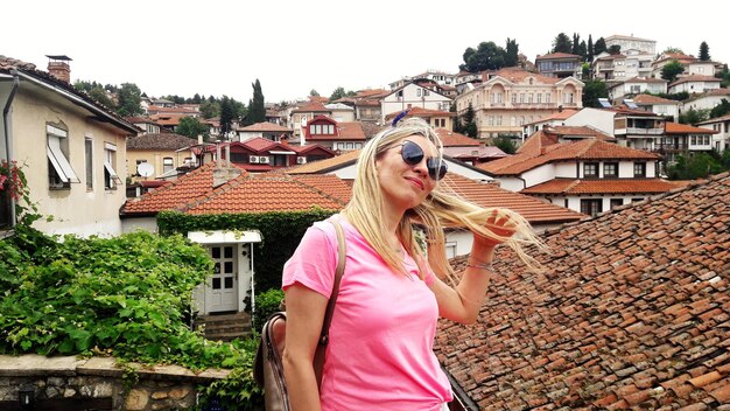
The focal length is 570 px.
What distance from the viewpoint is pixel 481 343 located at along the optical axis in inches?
319

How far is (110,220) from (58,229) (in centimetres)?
458

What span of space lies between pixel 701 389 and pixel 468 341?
3.73 metres

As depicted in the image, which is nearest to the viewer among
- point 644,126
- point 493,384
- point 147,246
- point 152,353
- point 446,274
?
point 446,274

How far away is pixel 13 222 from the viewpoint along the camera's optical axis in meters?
7.16

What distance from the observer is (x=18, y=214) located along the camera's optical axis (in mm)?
7379

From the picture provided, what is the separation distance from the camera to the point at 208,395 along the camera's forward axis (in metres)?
4.28

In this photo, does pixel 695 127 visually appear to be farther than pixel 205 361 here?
Yes

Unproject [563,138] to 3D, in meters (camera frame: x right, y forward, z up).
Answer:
(17.60, 50.84, 5.94)

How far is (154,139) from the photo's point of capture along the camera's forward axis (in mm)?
58875

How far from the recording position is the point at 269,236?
15203 millimetres

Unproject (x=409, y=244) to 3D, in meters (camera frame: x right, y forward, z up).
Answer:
(0.18, 2.31, -0.16)

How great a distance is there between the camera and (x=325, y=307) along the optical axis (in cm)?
181

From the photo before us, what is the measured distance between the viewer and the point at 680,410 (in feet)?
15.8

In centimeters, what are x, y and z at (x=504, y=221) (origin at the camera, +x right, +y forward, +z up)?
(54, 224, -6)

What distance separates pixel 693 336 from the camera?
19.1 ft

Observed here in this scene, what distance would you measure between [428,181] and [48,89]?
7.89 m

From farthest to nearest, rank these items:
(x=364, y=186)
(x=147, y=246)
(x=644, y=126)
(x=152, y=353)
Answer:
(x=644, y=126) → (x=147, y=246) → (x=152, y=353) → (x=364, y=186)

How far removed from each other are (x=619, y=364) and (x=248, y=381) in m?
3.92

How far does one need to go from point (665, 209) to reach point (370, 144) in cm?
916

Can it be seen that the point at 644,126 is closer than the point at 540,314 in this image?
No

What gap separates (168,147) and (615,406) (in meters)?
57.9
